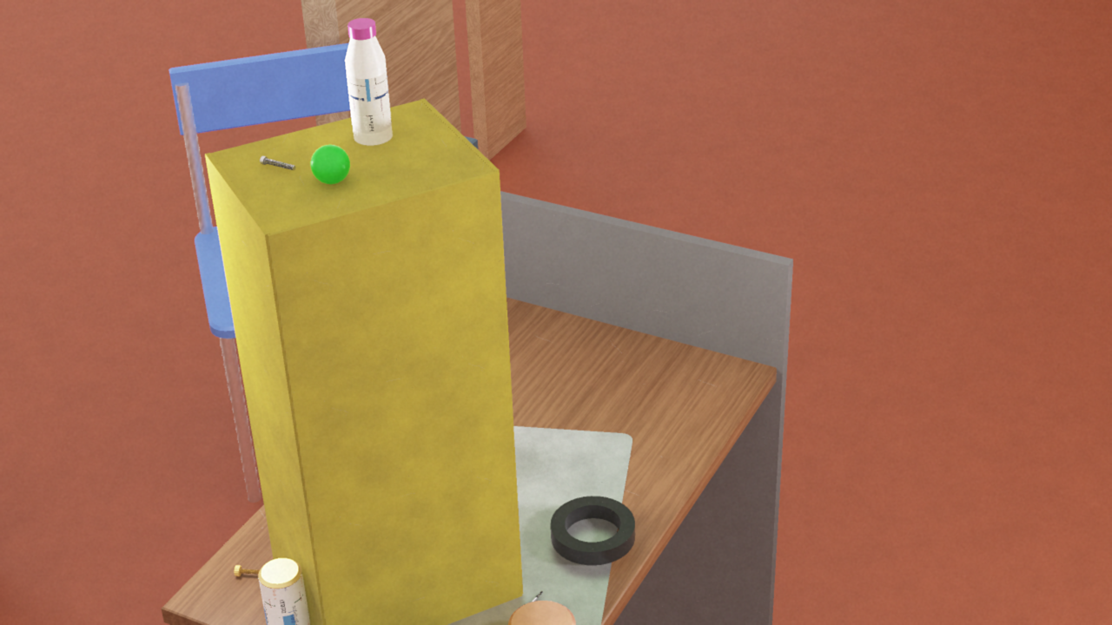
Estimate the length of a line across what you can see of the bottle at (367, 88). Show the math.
True span ≈ 14.5 cm
Edge pixels: (361, 18), (373, 144)
Span in pixels = sqrt((373 - 361)^2 + (144 - 18)^2) = 127 px
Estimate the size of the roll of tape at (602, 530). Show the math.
True span ≈ 11.3 cm
Edge pixels: (551, 530), (634, 530)
Span in pixels = 634 - 551 = 83 px
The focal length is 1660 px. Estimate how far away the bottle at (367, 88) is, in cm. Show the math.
Distance = focal length * true span / span in pixels = 1660 * 14.5 / 127 = 189.5 cm
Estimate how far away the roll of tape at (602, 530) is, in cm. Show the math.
Distance = focal length * true span / span in pixels = 1660 * 11.3 / 83 = 226.0 cm
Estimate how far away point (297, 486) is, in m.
1.944
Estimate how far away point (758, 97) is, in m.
5.131
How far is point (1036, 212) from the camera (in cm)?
451.0
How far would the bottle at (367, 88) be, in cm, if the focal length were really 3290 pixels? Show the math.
Distance = focal length * true span / span in pixels = 3290 * 14.5 / 127 = 375.6 cm
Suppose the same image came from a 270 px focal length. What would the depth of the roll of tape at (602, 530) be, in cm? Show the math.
Distance = focal length * true span / span in pixels = 270 * 11.3 / 83 = 36.8 cm
